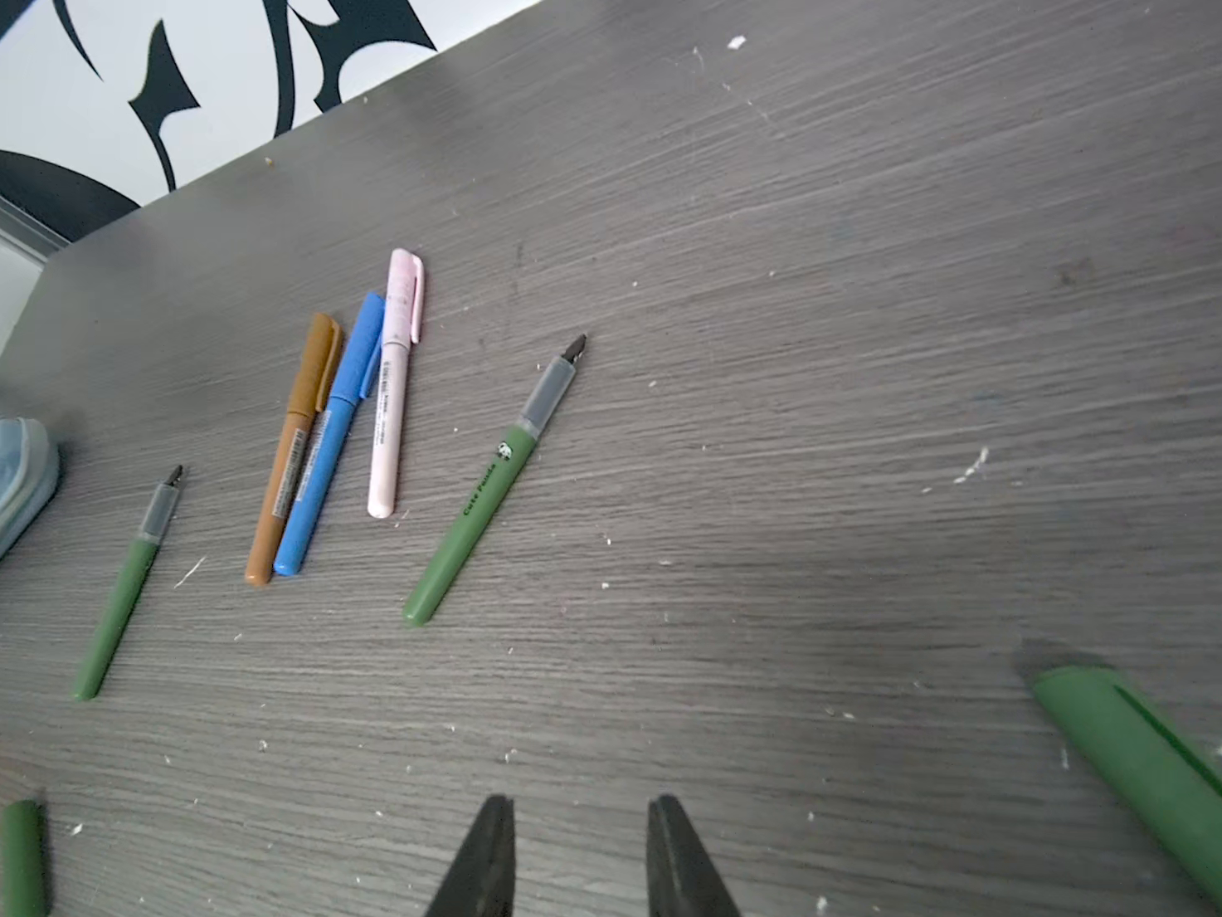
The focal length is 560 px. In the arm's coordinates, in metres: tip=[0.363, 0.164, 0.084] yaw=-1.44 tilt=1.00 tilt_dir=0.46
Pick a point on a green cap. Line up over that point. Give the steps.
Green cap: pixel (1196, 821)
Where the gripper would land: (708, 813)
Offset right in the image: about 0.097 m
Offset up in the image: about -0.001 m
Image right, in the arm's axes = (cos(yaw), sin(yaw)) = (cos(-1.44), sin(-1.44)) = (0.130, -0.991)
Image up, in the arm's axes = (-sin(yaw), cos(yaw)) = (0.991, 0.130)
Move = offset right * image right + offset up * image up = 0.097 * (0.130, -0.991) + (-0.001) * (0.991, 0.130) = (0.012, -0.096) m
Goal = tip + move = (0.363, 0.164) + (0.012, -0.096) = (0.375, 0.068) m
Length of the move = sqrt(0.012^2 + (-0.096)^2) = 0.097 m
Lined up before the move (within 0.02 m)? 0.097 >= 0.02, so no
